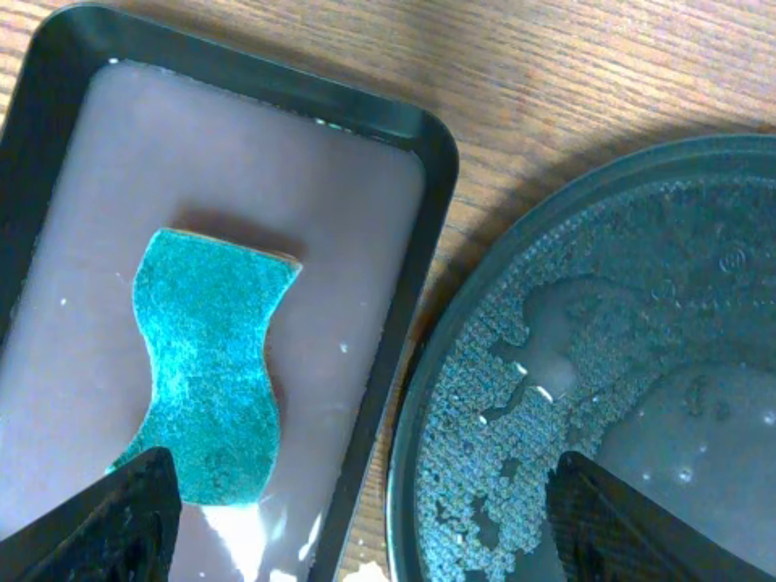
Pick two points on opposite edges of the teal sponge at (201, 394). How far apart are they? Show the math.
True size ≈ 11.3 cm
Opposite edges: (187, 503), (221, 242)
Apparent size = √((221 - 187)² + (503 - 242)²) = 263 px
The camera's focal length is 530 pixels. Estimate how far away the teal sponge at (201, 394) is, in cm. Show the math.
Distance from the camera = focal length × true size / apparent size = 530 × 11.3 / 263 = 22.8 cm
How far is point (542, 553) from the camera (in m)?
0.265
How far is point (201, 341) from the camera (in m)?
0.230
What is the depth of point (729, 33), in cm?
27.9
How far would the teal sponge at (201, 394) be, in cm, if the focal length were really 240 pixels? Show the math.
Distance from the camera = focal length × true size / apparent size = 240 × 11.3 / 263 = 10.3 cm
